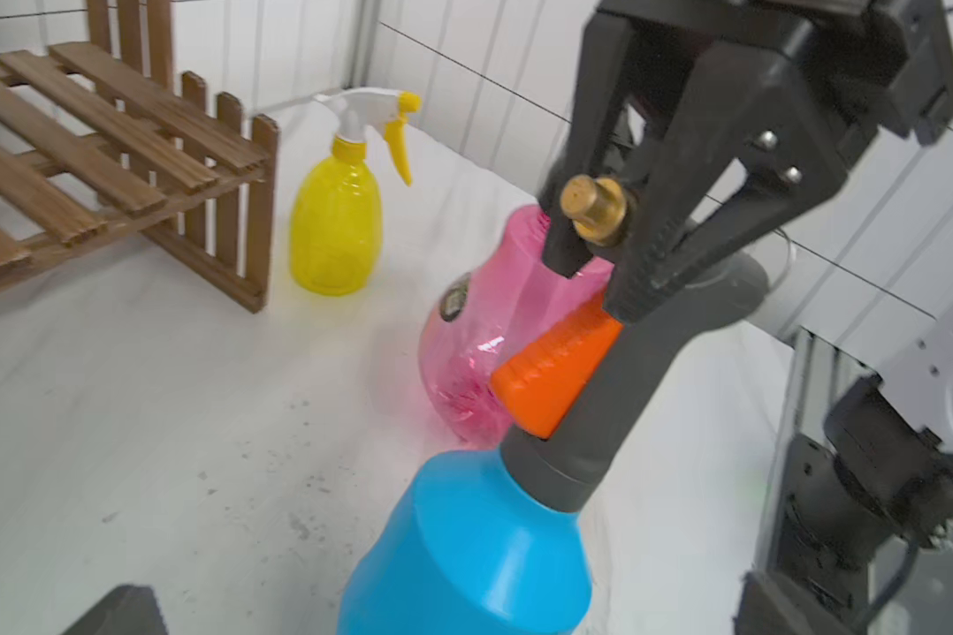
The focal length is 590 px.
Q1. The brass nozzle: lateral and vertical shift needed to align the TCP (metres)? Roughly is fine. Leave out the unit. Use signs: + is left and up.
A1. [-0.05, 0.02]

Q2. What lateral offset do the fingertips have to make up to be aligned with the small yellow bottle (metres)? Roughly is fine. Leave out the unit. Use signs: + is left.
A2. 0.07

Q3. Still short of the small yellow bottle after the jaws advance 0.3 m straight ahead? (yes/no)
A3. yes

Q4. How far forward until the jaws are level with the brass nozzle (metres)? Roughly is fine. Leave out the unit.
A4. 0.11

